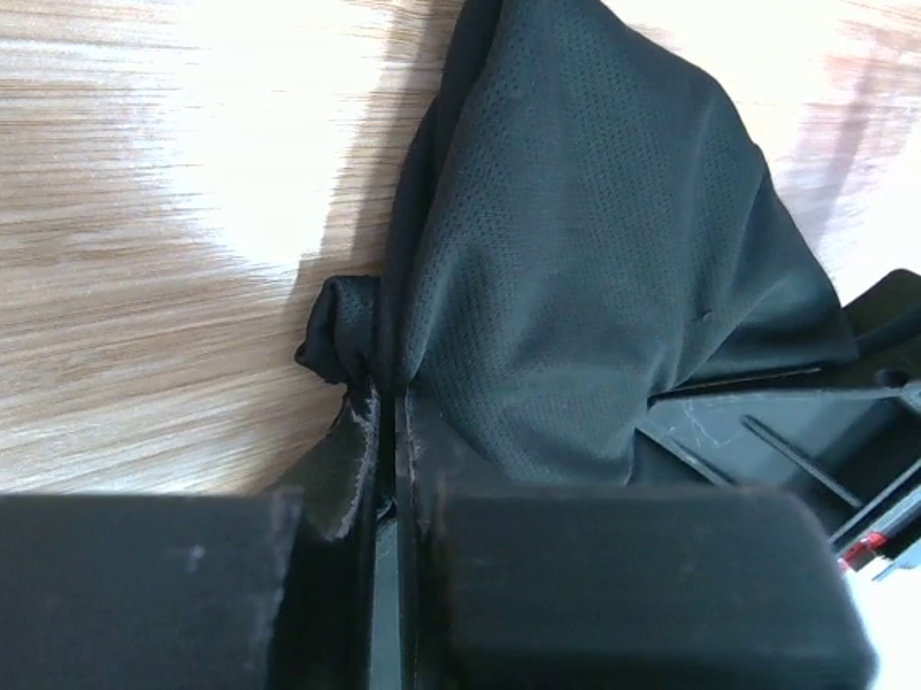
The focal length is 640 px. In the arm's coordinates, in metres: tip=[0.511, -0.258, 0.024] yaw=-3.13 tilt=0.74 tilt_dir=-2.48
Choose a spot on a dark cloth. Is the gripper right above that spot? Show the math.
Dark cloth: at (595, 250)
Where the gripper would land: (380, 375)
Gap right in the image ≈ 0.054 m
Gap up in the image ≈ 0.024 m
Image right, in the arm's axes = (cos(yaw), sin(yaw)) = (cos(-3.13), sin(-3.13)) = (-1.000, -0.012)
Image up, in the arm's axes = (-sin(yaw), cos(yaw)) = (0.012, -1.000)
Move = gap right * image right + gap up * image up = 0.054 * (-1.000, -0.012) + 0.024 * (0.012, -1.000) = (-0.054, -0.025) m
Goal = tip + move = (0.511, -0.258) + (-0.054, -0.025) = (0.457, -0.283) m
Distance to move = sqrt((-0.054)^2 + (-0.025)^2) = 0.060 m
Lined up (within 0.02 m)? 0.060 >= 0.02, so no
